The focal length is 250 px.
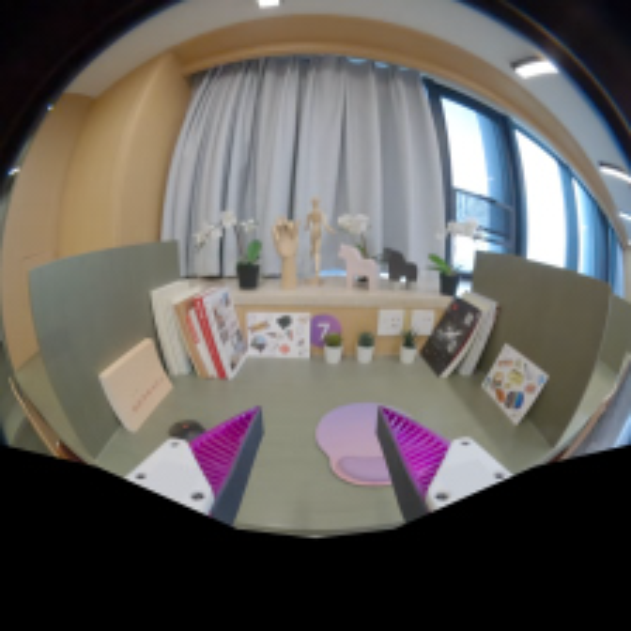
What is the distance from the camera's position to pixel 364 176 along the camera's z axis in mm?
1023

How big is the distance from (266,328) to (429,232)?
0.900m

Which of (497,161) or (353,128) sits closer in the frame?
(353,128)

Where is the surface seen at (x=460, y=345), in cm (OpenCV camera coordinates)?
(43.6, 9.2, 64.9)

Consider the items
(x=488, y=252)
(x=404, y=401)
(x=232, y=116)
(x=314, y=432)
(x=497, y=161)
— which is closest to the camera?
(x=314, y=432)

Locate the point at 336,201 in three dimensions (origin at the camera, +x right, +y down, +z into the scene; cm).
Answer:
(10.0, -54.7, 110.2)

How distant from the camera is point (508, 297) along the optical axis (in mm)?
560

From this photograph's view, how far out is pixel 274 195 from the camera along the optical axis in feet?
3.197

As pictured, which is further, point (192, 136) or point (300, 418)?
point (192, 136)

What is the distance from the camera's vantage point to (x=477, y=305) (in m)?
0.638

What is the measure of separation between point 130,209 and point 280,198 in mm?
679

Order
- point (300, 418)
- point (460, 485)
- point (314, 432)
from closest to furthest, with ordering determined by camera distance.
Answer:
point (460, 485), point (314, 432), point (300, 418)

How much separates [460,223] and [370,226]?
1.462ft

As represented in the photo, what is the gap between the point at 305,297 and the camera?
0.782 metres

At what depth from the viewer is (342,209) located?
1.117 metres

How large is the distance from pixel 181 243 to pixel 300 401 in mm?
911

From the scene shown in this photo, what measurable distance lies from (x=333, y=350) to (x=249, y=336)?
28.6 cm

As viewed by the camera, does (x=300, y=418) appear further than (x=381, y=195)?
No

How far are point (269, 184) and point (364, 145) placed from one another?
51.2 centimetres

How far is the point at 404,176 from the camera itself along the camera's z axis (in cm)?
100.2

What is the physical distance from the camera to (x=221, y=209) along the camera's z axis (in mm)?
961

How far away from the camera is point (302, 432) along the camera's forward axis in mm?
486

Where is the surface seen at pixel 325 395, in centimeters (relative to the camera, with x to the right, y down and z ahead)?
(2.4, 21.0, 61.6)
